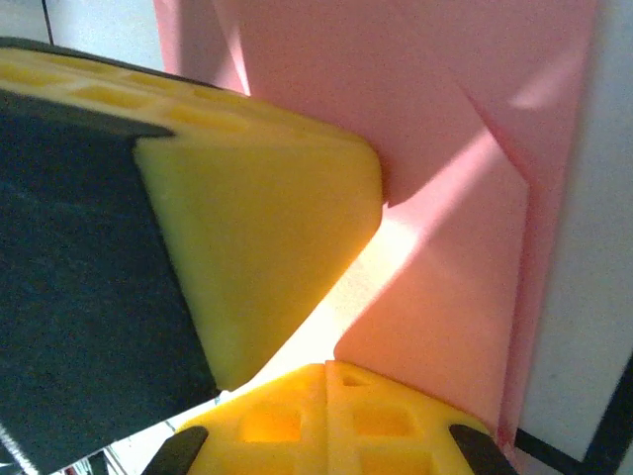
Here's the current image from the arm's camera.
> Identify whichever of the spot at pixel x=279, y=53 and the spot at pixel x=166, y=54 lies farther from the camera. Reply in plain English.
The spot at pixel x=166, y=54 is further.
> In terms of distance to the camera, which is greater: the spot at pixel x=129, y=341 or the spot at pixel x=334, y=94? Reply in plain English.
I'd go with the spot at pixel x=334, y=94.
> Camera-to-spot at pixel x=390, y=163 range? Reply in plain English.
0.068 m, roughly.
> From the camera, how far is the spot at pixel x=207, y=100? Reply in plain English.
Approximately 0.066 m.
> What's the depth of the spot at pixel x=378, y=154 in this frame? Reply in plain English.
Somewhere near 0.069 m.
> Could you work out the distance between the spot at pixel x=207, y=100 and the spot at pixel x=129, y=341? Reply in plain English.
Close to 0.041 m.
